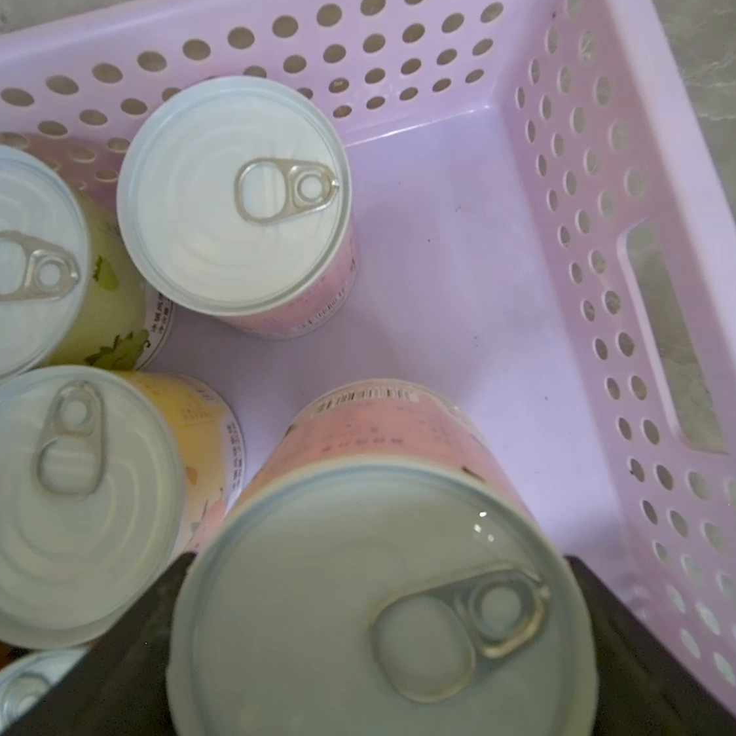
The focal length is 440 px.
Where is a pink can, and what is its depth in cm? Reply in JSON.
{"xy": [370, 548], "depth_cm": 7.1}
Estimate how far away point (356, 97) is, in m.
0.181
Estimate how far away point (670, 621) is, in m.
0.171
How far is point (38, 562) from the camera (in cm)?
12.8
